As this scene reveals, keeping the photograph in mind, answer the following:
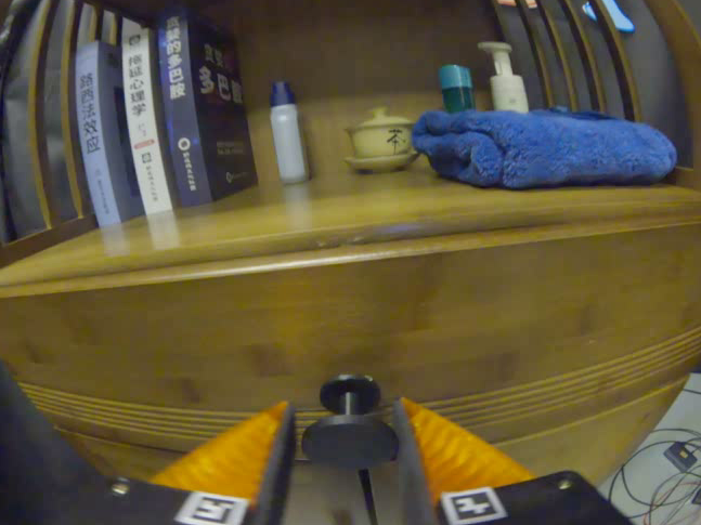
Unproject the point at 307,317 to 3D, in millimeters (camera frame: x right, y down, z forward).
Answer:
(-18, 26, 146)

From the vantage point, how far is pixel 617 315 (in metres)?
0.148

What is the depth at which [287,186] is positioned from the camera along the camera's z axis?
367 millimetres

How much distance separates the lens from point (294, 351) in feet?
0.502

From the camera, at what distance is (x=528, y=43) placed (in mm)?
342

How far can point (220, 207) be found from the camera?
0.922 feet

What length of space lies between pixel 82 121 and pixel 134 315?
0.301m

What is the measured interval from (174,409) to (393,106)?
470mm

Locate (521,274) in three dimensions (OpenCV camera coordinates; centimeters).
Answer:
(7.3, 0.5, 13.9)

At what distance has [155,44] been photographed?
0.880 ft

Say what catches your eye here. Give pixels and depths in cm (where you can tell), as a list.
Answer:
- wooden countertop [294,222]
- white bottle [288,134]: 36.7 cm
- small lidded teacup [381,139]: 35.5 cm
- folded blue towel [543,149]: 16.9 cm

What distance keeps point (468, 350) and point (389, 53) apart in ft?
1.526

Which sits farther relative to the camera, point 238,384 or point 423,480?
point 238,384

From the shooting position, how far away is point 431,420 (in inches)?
4.77

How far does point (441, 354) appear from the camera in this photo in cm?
15.3

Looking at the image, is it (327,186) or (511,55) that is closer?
(327,186)

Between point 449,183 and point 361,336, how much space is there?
14.9 centimetres

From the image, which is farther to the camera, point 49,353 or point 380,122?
point 380,122
